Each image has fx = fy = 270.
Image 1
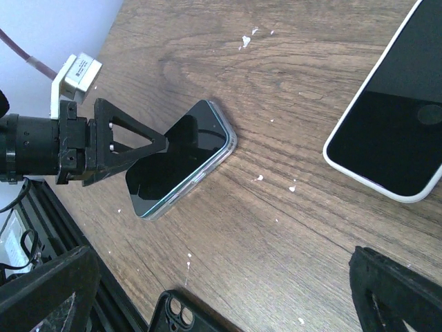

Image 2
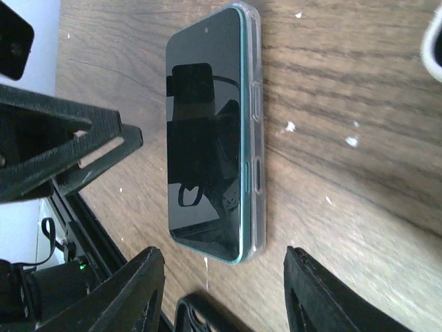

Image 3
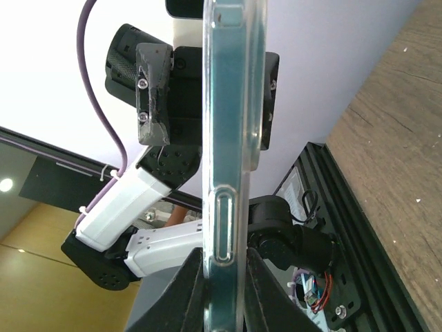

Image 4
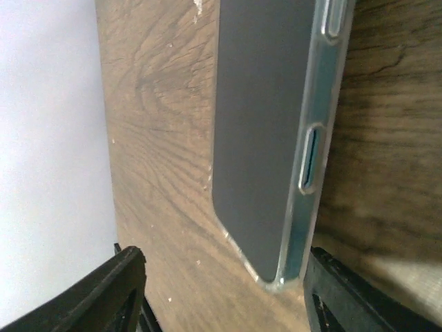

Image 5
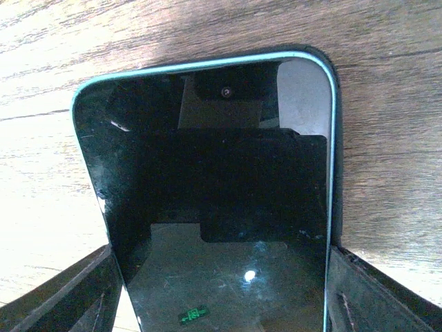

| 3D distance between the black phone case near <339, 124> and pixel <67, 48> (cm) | 12 |
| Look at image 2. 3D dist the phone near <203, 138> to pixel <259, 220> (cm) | 6 |
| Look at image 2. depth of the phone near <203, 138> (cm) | 17 |
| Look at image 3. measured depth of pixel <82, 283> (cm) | 328 |
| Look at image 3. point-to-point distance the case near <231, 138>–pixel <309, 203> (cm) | 51 |
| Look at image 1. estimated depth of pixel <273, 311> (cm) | 22 |
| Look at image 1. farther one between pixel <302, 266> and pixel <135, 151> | pixel <135, 151> |
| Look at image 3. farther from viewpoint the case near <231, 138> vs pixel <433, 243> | pixel <433, 243> |
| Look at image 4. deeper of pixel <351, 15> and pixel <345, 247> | pixel <345, 247> |
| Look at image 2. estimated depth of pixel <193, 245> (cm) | 18 |
